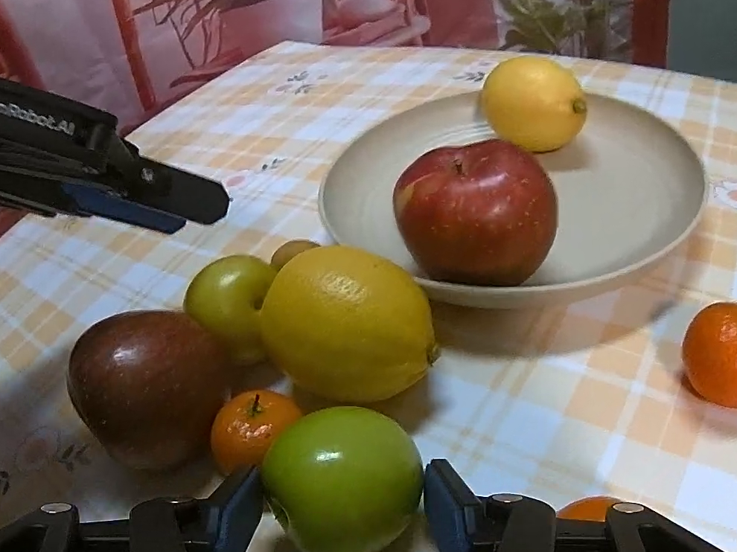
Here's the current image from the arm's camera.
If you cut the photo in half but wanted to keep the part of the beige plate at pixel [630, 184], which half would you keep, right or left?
Right
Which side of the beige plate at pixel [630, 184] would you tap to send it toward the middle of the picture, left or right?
Right
